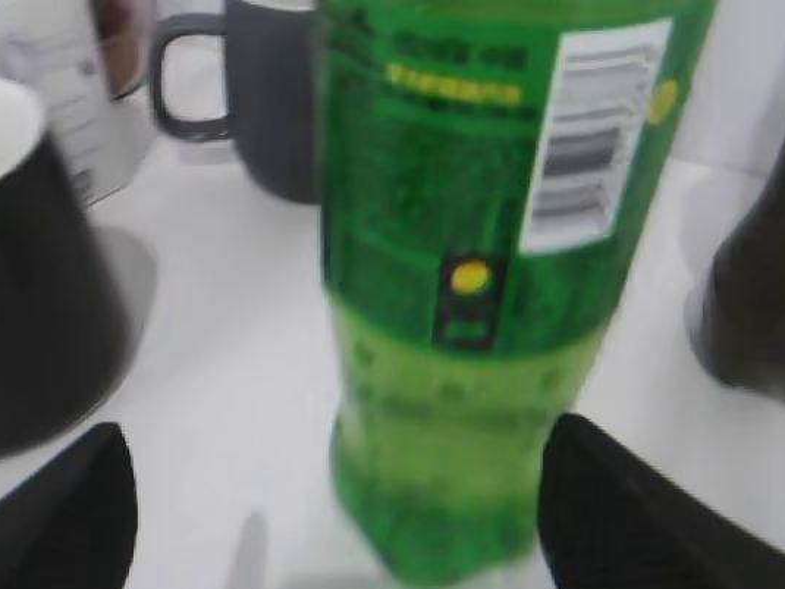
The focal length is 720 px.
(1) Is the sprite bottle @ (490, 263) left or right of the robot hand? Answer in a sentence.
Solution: For the sprite bottle @ (490, 263), it's right.
